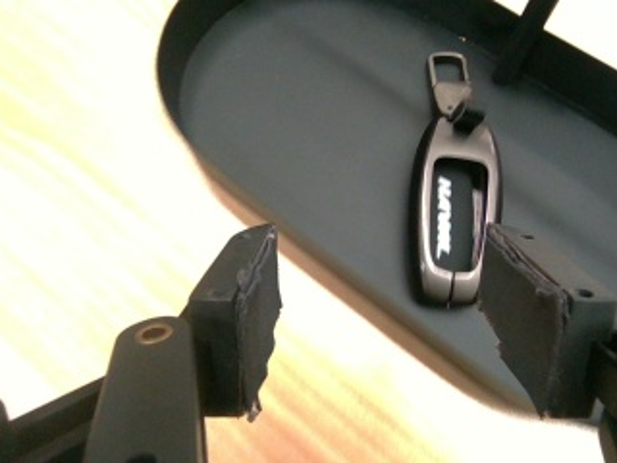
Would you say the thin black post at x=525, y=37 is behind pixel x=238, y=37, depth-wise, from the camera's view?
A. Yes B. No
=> B
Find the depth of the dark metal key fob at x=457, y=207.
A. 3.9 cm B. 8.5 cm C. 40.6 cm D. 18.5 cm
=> D
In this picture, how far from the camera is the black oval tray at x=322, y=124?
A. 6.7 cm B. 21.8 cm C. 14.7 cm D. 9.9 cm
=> B
